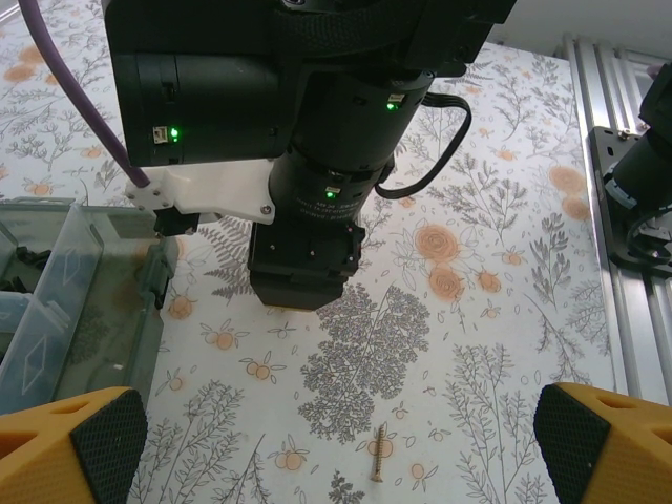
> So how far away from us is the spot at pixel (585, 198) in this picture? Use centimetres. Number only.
42.1
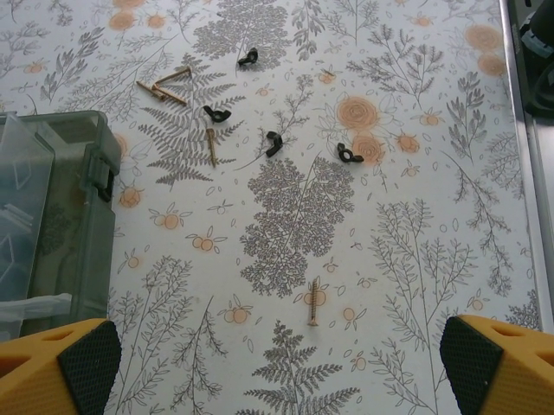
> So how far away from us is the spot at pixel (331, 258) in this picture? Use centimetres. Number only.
26.8
